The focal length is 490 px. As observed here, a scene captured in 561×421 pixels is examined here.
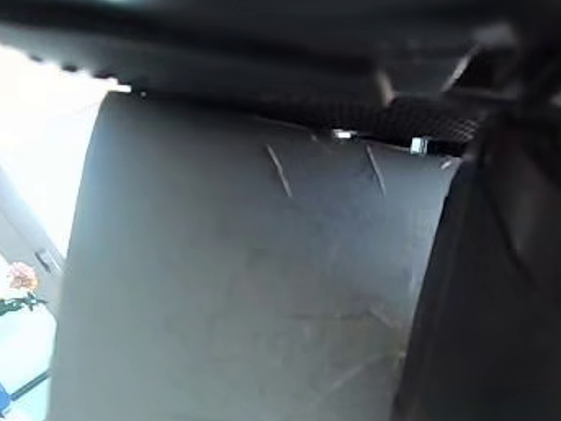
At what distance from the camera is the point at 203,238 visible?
0.081 metres

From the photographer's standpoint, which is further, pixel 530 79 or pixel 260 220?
pixel 260 220

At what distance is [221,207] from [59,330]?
2.9 cm

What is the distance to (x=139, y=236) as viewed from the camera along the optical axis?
0.081 meters

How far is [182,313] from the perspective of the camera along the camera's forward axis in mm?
81

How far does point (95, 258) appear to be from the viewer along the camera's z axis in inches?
3.17

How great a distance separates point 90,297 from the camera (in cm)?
8.0

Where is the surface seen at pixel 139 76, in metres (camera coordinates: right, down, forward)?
(-0.018, -0.017, 0.071)

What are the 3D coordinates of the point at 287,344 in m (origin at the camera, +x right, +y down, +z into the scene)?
(0.001, 0.021, 0.079)

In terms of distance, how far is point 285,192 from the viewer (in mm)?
82

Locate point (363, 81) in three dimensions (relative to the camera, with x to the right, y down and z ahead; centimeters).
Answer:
(1.0, -1.5, 5.7)

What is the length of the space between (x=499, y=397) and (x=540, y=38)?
0.040m

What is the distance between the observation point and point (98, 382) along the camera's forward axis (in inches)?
3.16

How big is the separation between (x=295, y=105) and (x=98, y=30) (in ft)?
0.084

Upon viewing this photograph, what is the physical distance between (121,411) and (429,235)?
2.18 inches

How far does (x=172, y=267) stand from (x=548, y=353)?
0.056 m

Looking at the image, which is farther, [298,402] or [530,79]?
[298,402]

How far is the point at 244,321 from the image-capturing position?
80mm

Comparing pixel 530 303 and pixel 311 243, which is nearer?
pixel 530 303

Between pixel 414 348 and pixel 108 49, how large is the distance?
0.174 feet

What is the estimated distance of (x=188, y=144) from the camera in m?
0.083
